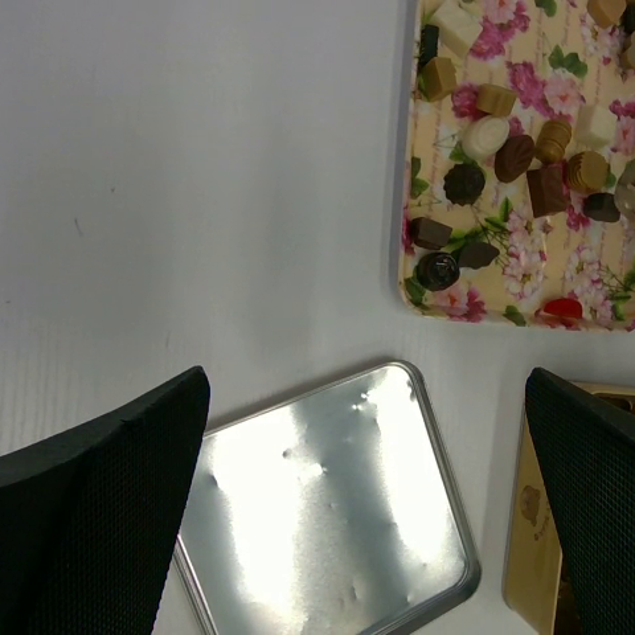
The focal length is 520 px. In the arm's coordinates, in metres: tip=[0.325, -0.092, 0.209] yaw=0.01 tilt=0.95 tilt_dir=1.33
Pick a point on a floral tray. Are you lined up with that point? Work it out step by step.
Floral tray: pixel (543, 49)
Spot straight below the gripper: (272, 358)
Error right in the picture ≈ 0.199 m
Error up in the picture ≈ 0.230 m
Picture right, in the arm's axes = (cos(yaw), sin(yaw)) = (cos(0.01), sin(0.01)) = (1.000, 0.010)
Picture up, in the arm's axes = (-sin(yaw), cos(yaw)) = (-0.010, 1.000)
Move = error right × picture right + error up × picture up = 0.199 × (1.000, 0.010) + 0.230 × (-0.010, 1.000) = (0.197, 0.232) m
New position = tip + move = (0.325, -0.092) + (0.197, 0.232) = (0.522, 0.140) m
Distance to move = √(0.197² + 0.232²) = 0.304 m
Lined up (within 0.02 m)? 0.304 ≥ 0.02, so no
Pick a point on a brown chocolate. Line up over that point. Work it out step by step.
Brown chocolate: pixel (549, 199)
Spot straight below the gripper: (272, 358)
Error right in the picture ≈ 0.197 m
Error up in the picture ≈ 0.113 m
Picture right, in the arm's axes = (cos(yaw), sin(yaw)) = (cos(0.01), sin(0.01)) = (1.000, 0.010)
Picture up, in the arm's axes = (-sin(yaw), cos(yaw)) = (-0.010, 1.000)
Move = error right × picture right + error up × picture up = 0.197 × (1.000, 0.010) + 0.113 × (-0.010, 1.000) = (0.196, 0.115) m
New position = tip + move = (0.325, -0.092) + (0.196, 0.115) = (0.521, 0.023) m
Distance to move = √(0.196² + 0.115²) = 0.227 m
Lined up before the move (within 0.02 m)? 0.227 ≥ 0.02, so no
